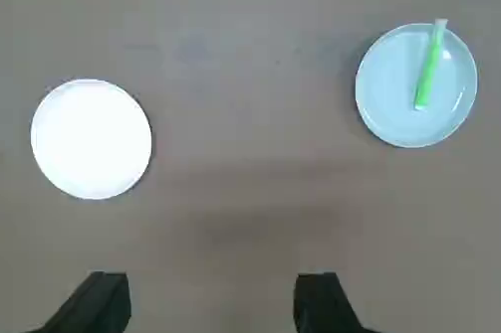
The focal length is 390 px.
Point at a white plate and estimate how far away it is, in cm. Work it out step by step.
Pixel: (91, 138)
Endpoints: (31, 139), (151, 139)
Size in pixels = 151 - 31 = 120 px
Physical size ~ 18.6 cm
Distance from the camera = focal length * physical size / size in pixels = 390 * 18.6 / 120 = 60.5 cm
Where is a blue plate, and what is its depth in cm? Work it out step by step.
Pixel: (386, 100)
Endpoints: (360, 113), (472, 57)
Size in pixels = sqrt((472 - 360)**2 + (113 - 57)**2) = 125 px
Physical size ~ 18.6 cm
Distance from the camera = focal length * physical size / size in pixels = 390 * 18.6 / 125 = 58.0 cm
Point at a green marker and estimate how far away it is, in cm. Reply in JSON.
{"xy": [428, 65], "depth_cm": 57.2}
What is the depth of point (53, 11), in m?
0.571
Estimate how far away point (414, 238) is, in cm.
62.7
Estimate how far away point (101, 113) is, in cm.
58.7
